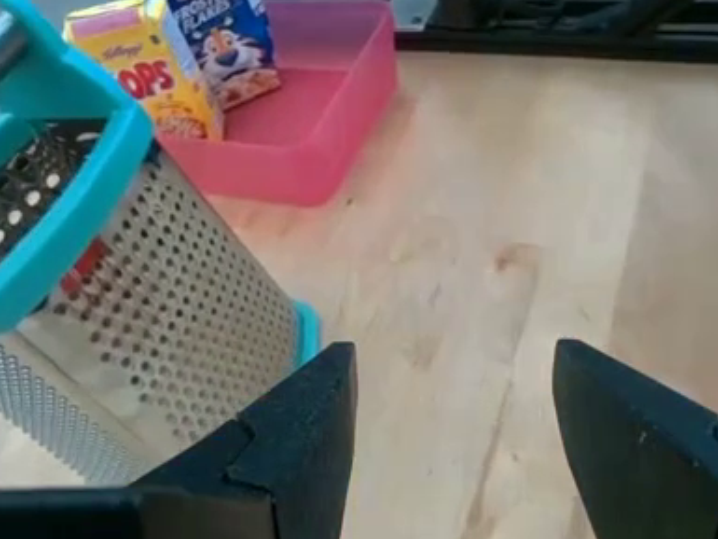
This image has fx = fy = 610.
Query: Would taping a card over the left half of the image leave the grater mostly uncovered?
Result: no
Query: Panning which way, left or right, would carry the yellow cereal box near <122, 32> out of view before it ever reaches the centre?
Result: right
Query: Of two statements, 'the grater is left of the centre' and 'the grater is right of the centre', which is false, the first or the second?
Result: the second
Query: To fix the centring error on the yellow cereal box near <122, 32>, should the camera be rotated left or right?
Result: left
